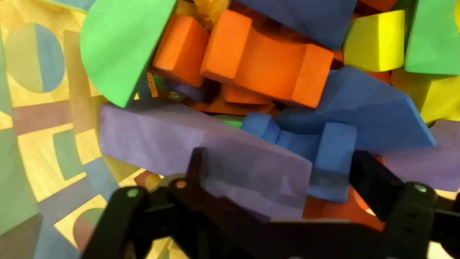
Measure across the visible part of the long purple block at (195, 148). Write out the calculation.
Actual size ≈ 13.8 cm
Opposite edges: (100, 112), (305, 191)
Apparent size = sqrt((305 - 100)^2 + (191 - 112)^2) = 220 px
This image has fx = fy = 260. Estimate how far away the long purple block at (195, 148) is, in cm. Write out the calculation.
Distance from the camera = focal length * actual size / apparent size = 260 * 13.8 / 220 = 16.3 cm
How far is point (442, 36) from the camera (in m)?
0.142
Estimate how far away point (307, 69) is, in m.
0.157
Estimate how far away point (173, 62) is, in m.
0.147
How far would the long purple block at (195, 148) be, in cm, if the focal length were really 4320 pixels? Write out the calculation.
Distance from the camera = focal length * actual size / apparent size = 4320 * 13.8 / 220 = 271.0 cm
